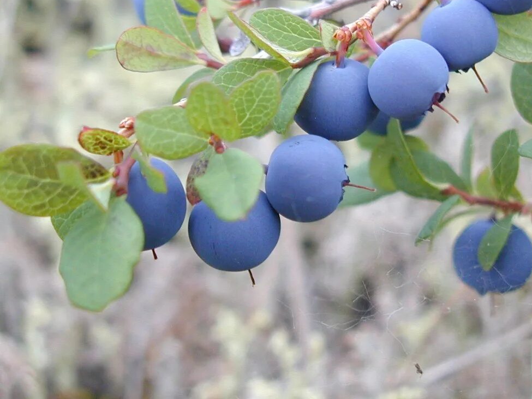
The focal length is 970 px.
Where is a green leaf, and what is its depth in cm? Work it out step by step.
Pixel: (102, 256)
Edge pixels: (78, 306), (124, 197)
Size in pixels = √((124 − 78)² + (306 − 197)²) = 118 px
Actual size ≈ 1.1 cm
Depth = focal length × actual size / size in pixels = 970 × 1.1 / 118 = 9.0 cm
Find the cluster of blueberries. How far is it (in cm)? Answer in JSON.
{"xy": [364, 97], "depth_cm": 9.9}
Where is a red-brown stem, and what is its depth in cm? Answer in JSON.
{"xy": [122, 176], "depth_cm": 9.5}
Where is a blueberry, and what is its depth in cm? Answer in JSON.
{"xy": [234, 236], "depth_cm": 9.7}
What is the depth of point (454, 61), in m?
0.100
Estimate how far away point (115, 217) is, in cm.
9.2
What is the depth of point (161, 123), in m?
0.093
